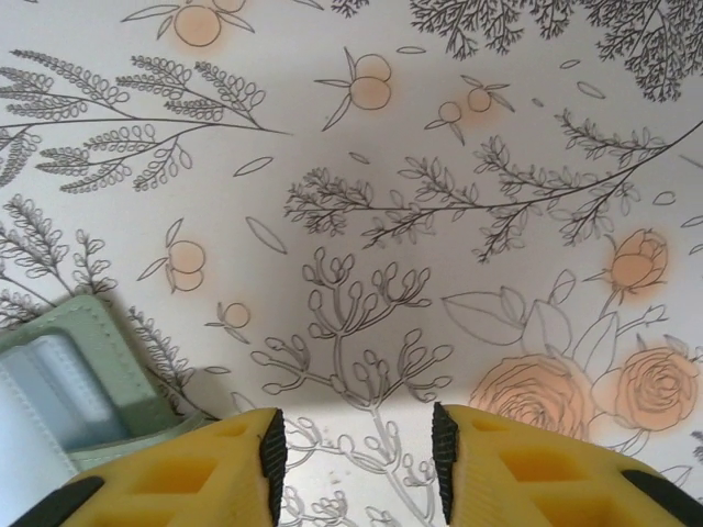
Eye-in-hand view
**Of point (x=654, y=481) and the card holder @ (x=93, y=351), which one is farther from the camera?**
The card holder @ (x=93, y=351)

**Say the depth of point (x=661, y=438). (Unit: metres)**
0.131 m

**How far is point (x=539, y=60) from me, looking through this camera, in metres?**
0.120 m

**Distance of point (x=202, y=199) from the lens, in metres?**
0.113 m

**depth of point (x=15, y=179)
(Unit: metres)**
0.108 m

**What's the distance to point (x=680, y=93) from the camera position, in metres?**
0.125 m

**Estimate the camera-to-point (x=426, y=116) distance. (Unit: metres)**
0.118 m

